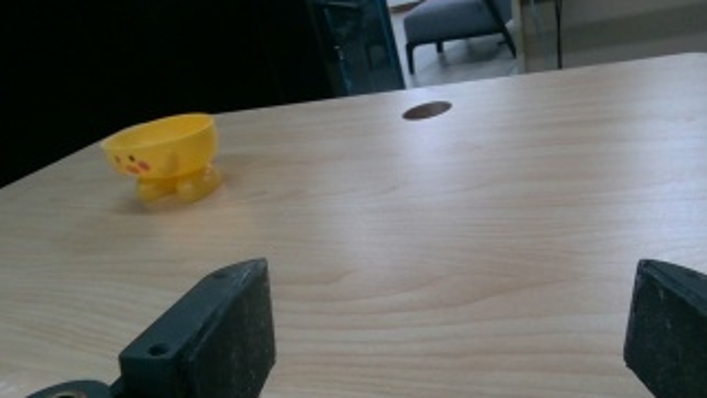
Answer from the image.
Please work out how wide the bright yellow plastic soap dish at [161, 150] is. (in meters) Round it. It measures about 0.09 meters.
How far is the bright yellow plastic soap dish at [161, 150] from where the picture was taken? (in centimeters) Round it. Around 38 centimeters.
